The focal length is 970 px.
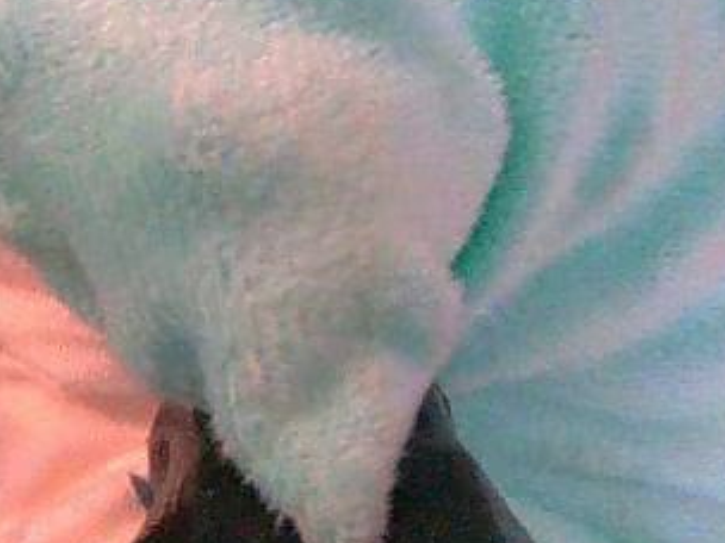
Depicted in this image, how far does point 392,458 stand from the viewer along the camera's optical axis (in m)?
0.07

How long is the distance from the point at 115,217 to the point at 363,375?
2.0 cm

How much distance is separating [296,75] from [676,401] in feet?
0.26

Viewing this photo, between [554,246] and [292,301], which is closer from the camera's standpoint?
[292,301]

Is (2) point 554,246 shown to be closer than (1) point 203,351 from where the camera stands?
No

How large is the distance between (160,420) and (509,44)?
0.126 feet

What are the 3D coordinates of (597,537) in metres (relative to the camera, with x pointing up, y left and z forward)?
(-0.036, -0.032, 0.135)

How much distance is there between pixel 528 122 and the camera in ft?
0.25

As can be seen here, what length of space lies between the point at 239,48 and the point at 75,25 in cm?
1.2

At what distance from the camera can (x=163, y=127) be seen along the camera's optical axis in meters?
0.06

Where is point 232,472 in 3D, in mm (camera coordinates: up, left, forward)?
(-14, 9, 65)

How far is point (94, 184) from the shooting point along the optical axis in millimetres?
66

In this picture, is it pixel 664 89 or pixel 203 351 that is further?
pixel 664 89

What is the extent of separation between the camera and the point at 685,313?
116 mm

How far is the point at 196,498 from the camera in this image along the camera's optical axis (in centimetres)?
6.3

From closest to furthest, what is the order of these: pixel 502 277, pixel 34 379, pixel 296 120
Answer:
pixel 296 120 → pixel 502 277 → pixel 34 379

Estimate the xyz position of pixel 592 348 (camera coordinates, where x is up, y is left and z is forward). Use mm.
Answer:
(-9, -25, 112)

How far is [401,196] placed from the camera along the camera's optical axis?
0.06 m

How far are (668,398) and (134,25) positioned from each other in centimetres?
8.6

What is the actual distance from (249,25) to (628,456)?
0.288 ft

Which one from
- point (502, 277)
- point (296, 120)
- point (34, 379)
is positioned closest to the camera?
point (296, 120)

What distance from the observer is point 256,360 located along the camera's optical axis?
66 mm

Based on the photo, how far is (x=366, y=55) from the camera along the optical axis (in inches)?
2.49
